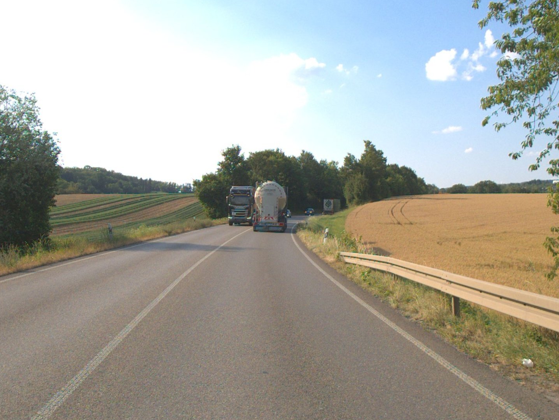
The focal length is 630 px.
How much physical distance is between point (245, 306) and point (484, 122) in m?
5.71

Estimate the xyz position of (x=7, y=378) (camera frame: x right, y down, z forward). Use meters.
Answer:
(-2.48, 1.46, 5.66)

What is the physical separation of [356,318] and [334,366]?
3.06 meters

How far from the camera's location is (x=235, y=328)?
843 cm

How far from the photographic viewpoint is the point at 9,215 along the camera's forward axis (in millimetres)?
29107

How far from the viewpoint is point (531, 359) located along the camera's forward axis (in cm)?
697

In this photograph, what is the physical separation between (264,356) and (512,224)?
70968 mm

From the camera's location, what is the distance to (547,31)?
7687mm

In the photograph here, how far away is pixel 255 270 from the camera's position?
17.2 m

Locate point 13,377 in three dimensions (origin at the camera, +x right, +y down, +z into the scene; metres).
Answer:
(-2.44, 1.47, 5.71)

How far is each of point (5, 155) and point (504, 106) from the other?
80.9 ft

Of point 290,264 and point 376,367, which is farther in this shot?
point 290,264

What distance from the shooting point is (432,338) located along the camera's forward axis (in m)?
8.22

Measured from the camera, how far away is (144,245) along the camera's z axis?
90.8ft

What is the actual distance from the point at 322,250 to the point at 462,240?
3213cm

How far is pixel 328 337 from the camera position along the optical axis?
802 centimetres

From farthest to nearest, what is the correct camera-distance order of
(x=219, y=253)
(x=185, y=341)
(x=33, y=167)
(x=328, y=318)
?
(x=33, y=167)
(x=219, y=253)
(x=328, y=318)
(x=185, y=341)

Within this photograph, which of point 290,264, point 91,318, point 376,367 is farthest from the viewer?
point 290,264

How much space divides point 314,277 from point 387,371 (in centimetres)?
924

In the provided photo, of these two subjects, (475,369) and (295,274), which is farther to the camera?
(295,274)

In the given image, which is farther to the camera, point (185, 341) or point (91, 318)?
point (91, 318)

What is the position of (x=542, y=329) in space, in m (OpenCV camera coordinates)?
(3.12, 1.36, 7.60)

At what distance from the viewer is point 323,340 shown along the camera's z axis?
7.81 meters
